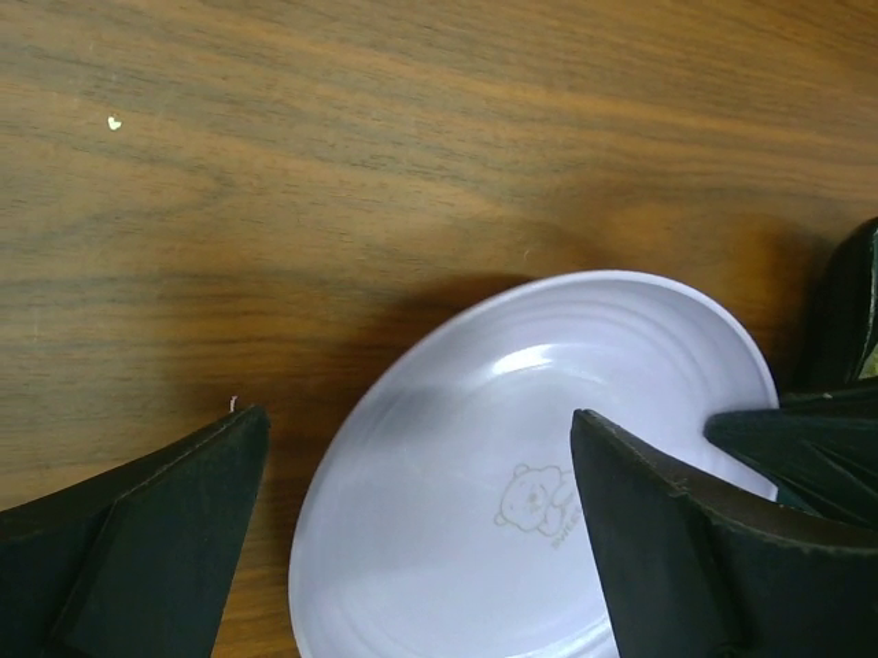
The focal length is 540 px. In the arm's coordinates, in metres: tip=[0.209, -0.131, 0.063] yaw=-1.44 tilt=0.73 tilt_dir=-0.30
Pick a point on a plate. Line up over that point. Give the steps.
Plate: pixel (441, 544)
Spot straight below the gripper: (392, 393)
Gap right in the image ≈ 0.020 m
Gap up in the image ≈ -0.063 m
Image right, in the arm's axes = (cos(yaw), sin(yaw)) = (cos(-1.44), sin(-1.44)) = (0.130, -0.991)
Image up, in the arm's axes = (-sin(yaw), cos(yaw)) = (0.991, 0.130)
Move = gap right × image right + gap up × image up = 0.020 × (0.130, -0.991) + (-0.063) × (0.991, 0.130) = (-0.060, -0.028) m
Goal = tip + move = (0.209, -0.131) + (-0.060, -0.028) = (0.149, -0.159) m
Length of the move = √((-0.060)² + (-0.028)²) = 0.066 m
Lined up already (within 0.02 m)? 0.066 ≥ 0.02, so no
